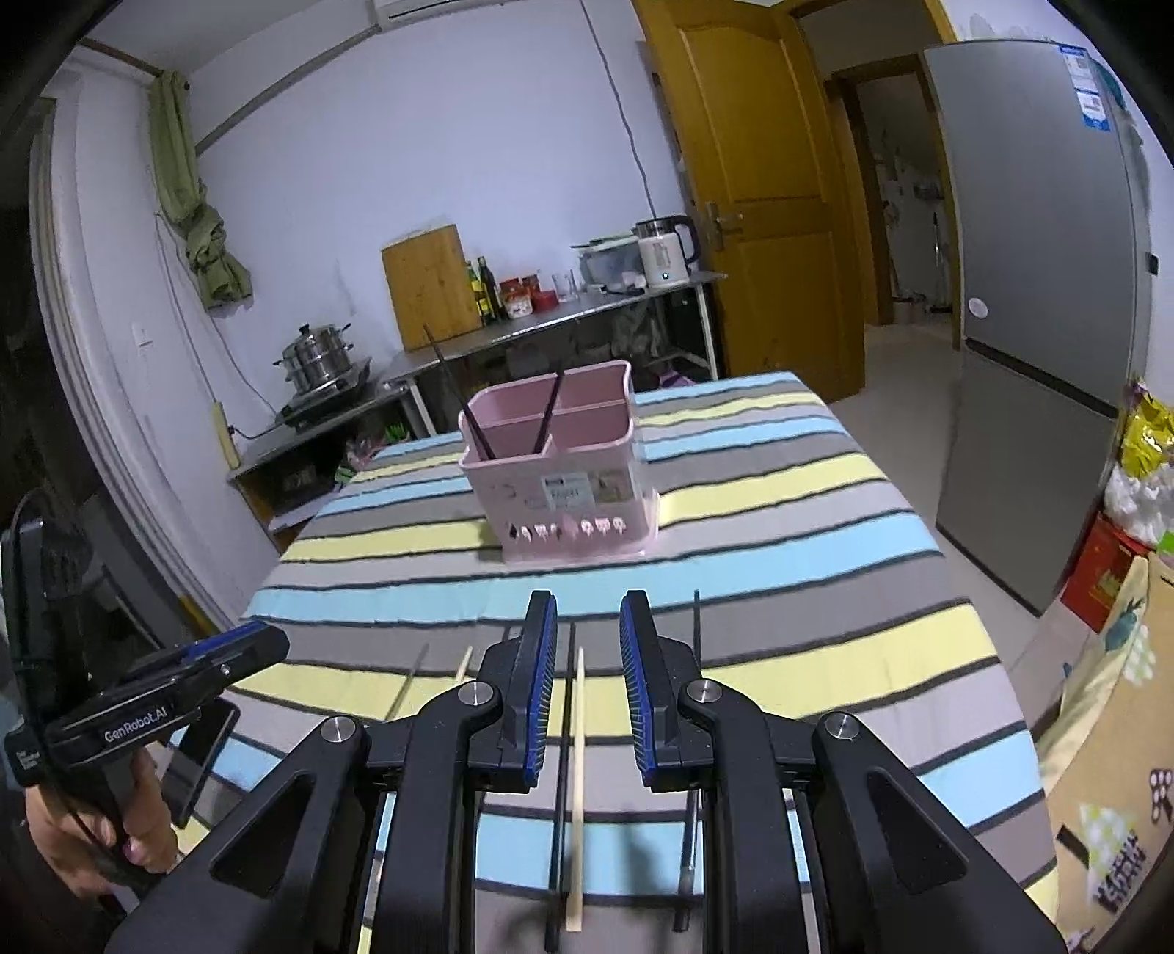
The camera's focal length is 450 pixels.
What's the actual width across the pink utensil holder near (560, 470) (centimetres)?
14.3
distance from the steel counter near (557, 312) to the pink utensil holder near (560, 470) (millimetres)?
1238
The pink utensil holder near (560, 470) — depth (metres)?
0.346
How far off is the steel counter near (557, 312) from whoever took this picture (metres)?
1.434
